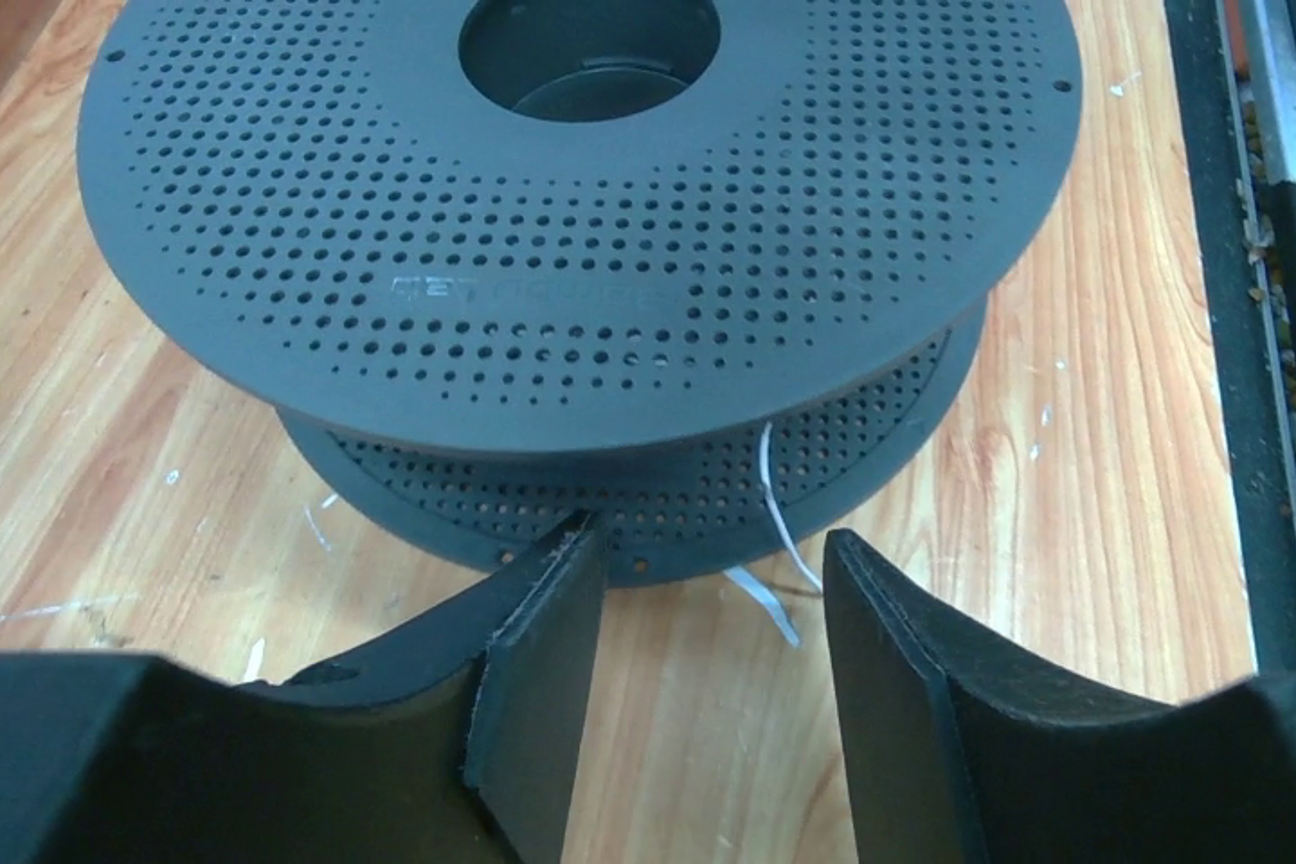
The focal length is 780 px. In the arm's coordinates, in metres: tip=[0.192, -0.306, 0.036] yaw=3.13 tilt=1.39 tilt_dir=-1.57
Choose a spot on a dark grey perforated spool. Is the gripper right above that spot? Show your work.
Dark grey perforated spool: at (485, 279)
Where the gripper would land: (715, 536)
Error right in the picture ≈ -0.037 m
Error up in the picture ≈ 0.029 m
Picture right, in the arm's axes = (cos(yaw), sin(yaw)) = (cos(3.13), sin(3.13)) = (-1.000, 0.012)
Picture up, in the arm's axes = (-sin(yaw), cos(yaw)) = (-0.012, -1.000)
Move = error right * picture right + error up * picture up = -0.037 * (-1.000, 0.012) + 0.029 * (-0.012, -1.000) = (0.037, -0.029) m
Target = tip + move = (0.192, -0.306) + (0.037, -0.029) = (0.229, -0.335) m
Distance to move = sqrt(0.037^2 + (-0.029)^2) = 0.047 m
Lined up (within 0.02 m)? 0.047 >= 0.02, so no
